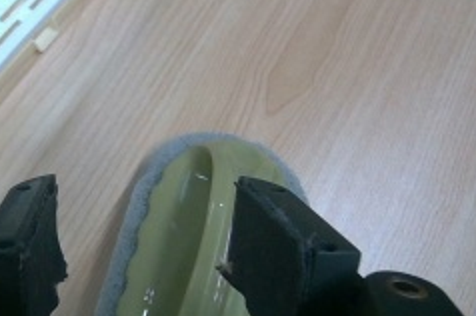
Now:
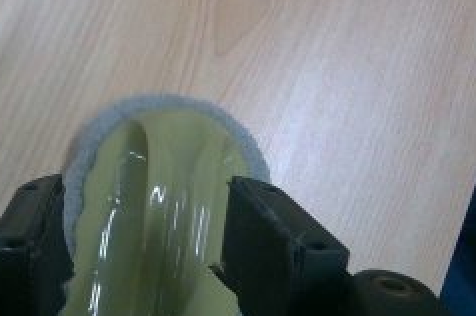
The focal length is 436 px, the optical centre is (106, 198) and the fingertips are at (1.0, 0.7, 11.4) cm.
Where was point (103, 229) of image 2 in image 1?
[164, 234]
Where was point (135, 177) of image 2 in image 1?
[197, 193]
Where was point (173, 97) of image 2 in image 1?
[230, 136]
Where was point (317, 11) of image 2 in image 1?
[354, 88]
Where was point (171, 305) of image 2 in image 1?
[218, 309]
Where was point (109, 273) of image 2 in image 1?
[165, 272]
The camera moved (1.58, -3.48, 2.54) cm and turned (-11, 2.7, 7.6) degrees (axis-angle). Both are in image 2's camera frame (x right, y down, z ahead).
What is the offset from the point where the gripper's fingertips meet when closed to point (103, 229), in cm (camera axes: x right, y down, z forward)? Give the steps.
Same point in image 1: (164, 234)
Lens distortion: small
Corrected for the turn = (164, 234) rotated by (11, -2.7, -7.6) degrees = (142, 144)
Disparity in y = 144 - 229 = -85 px
Pixels from centre = 144 - 198 = -54 px
Depth = (focal length · move down - pixels from centre · move ahead) / disparity = (436 · (-3.48) - (-54) · 2.54) / (-85) = (-1517.28 - (-137.16)) / (-85) = -1380.12 / (-85) = 16.2 cm
Right of the camera = (x - centre x) · depth / focal length = (103 - 106) · 16.2 / 436 = -0.1 cm
Down from the camera = (y - centre y) · depth / focal length = (229 - 198) · 16.2 / 436 = 1.2 cm
Offset = (right, down, depth) - fingertips = (-0.1, 1.2, 16.2) - (1.0, 0.7, 11.4) = (-1.1, 0.5, 4.8) cm
Would closing now pinch that exact spot? no
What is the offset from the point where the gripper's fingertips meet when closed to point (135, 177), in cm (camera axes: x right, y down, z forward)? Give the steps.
Same point in image 1: (197, 193)
Lens distortion: small
Corrected for the turn = (197, 193) rotated by (11, -2.7, -7.6) degrees = (171, 98)
Disparity in y = 98 - 177 = -79 px
Pixels from centre = 98 - 198 = -100 px
Depth = (focal length · move down - pixels from centre · move ahead) / disparity = (436 · (-3.48) - (-100) · 2.54) / (-79) = (-1517.28 - (-254)) / (-79) = -1263.28 / (-79) = 16.0 cm
Right of the camera = (x - centre x) · depth / focal length = (135 - 106) · 16.0 / 436 = 1.1 cm
Down from the camera = (y - centre y) · depth / focal length = (177 - 198) · 16.0 / 436 = -0.8 cm
Offset = (right, down, depth) - fingertips = (1.1, -0.8, 16.0) - (1.0, 0.7, 11.4) = (0.1, -1.5, 4.6) cm
Would closing now pinch that exact spot? no
